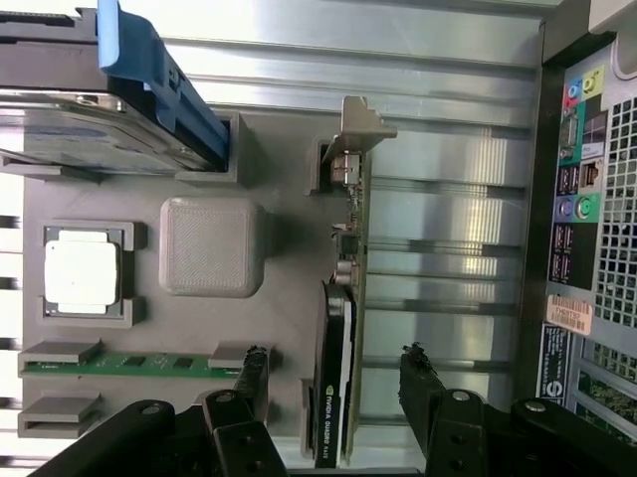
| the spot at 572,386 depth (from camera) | 246 mm. |
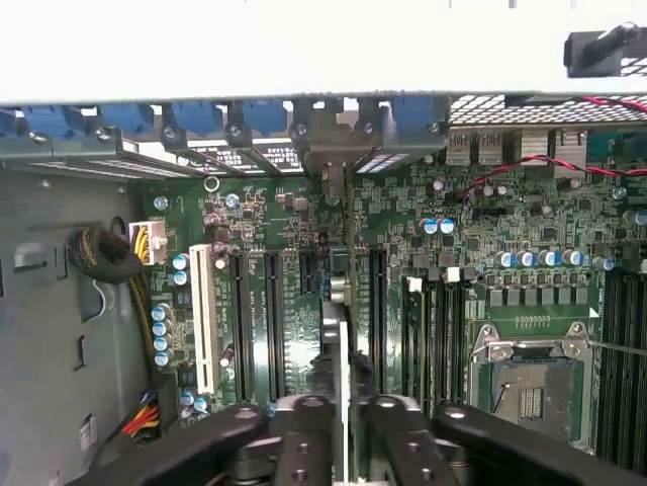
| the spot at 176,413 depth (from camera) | 235 mm. |
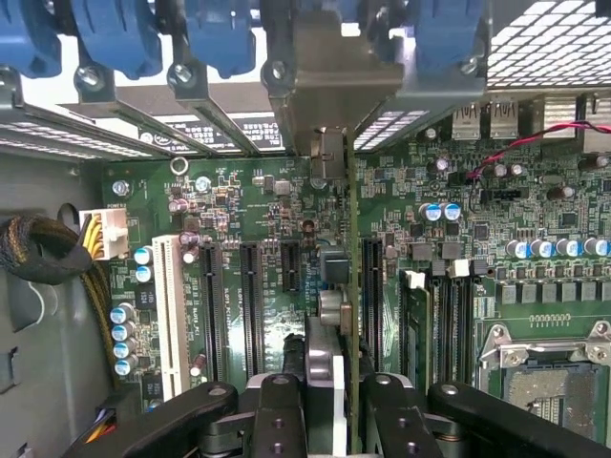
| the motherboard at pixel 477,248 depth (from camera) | 194 mm. |
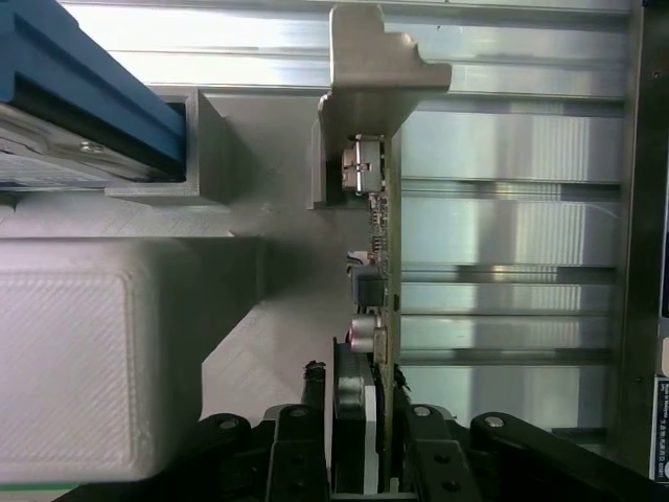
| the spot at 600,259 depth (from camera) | 195 mm. |
